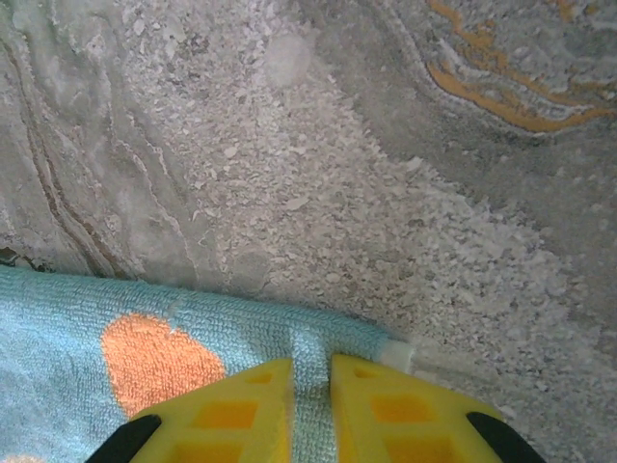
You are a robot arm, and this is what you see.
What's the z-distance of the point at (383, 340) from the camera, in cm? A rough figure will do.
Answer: 9 cm.
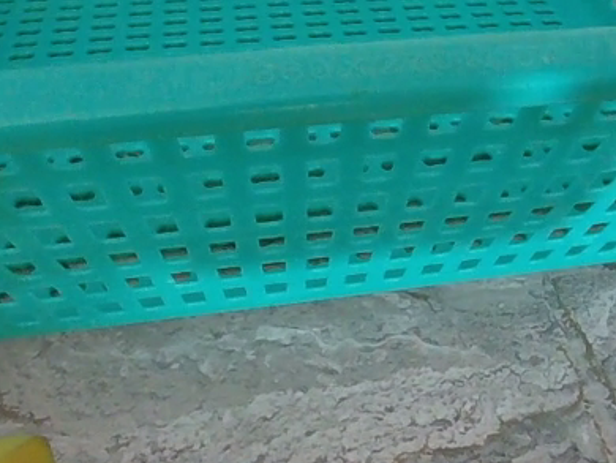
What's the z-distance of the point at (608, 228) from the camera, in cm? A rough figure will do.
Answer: 16 cm.
